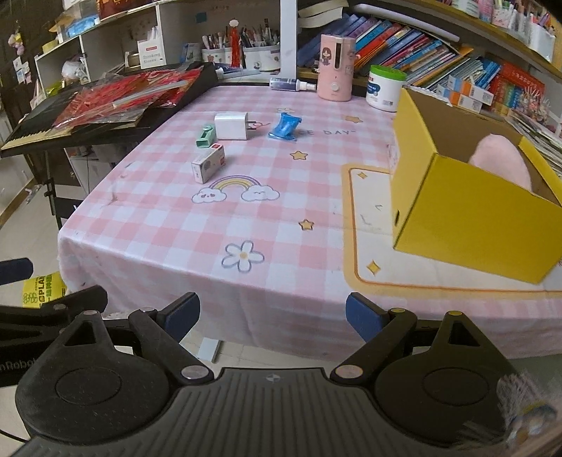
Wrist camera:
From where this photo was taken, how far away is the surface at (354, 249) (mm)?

263 mm

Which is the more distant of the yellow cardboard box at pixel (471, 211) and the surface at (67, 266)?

the surface at (67, 266)

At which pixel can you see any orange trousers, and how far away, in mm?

orange trousers not visible

